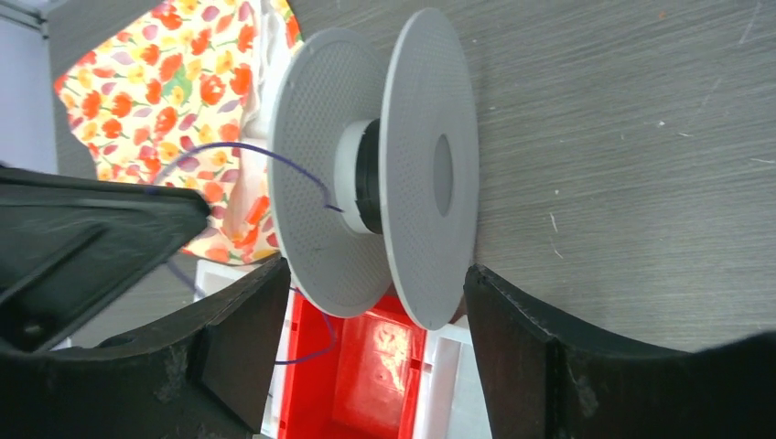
How far away from the fingertips is the spool?
about 11.9 cm

Where is the perforated disc flange at 329,96 left-right relative to the gripper fingers, and how far?
left 2.9 cm

